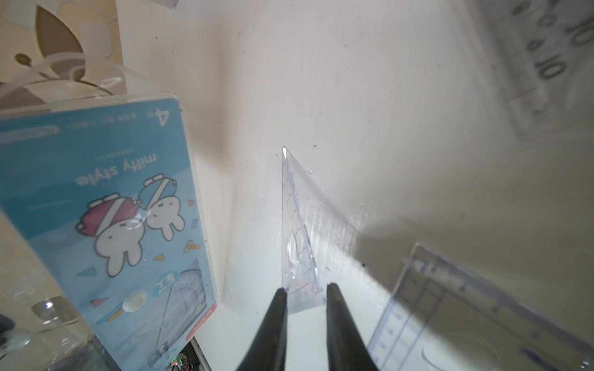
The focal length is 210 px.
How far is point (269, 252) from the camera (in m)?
0.149
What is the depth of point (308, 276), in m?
0.126
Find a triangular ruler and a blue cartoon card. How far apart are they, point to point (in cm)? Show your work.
Triangular ruler: pixel (302, 285), depth ≈ 13.1 cm
Blue cartoon card: pixel (97, 195), depth ≈ 10.4 cm
Difference across the image ≈ 11.6 cm
Depth difference = 13.1 - 10.4 = 2.7 cm
Distance = √(difference across the image² + depth difference²) = √(11.6² + 2.7²) = 11.9 cm
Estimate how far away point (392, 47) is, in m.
0.075
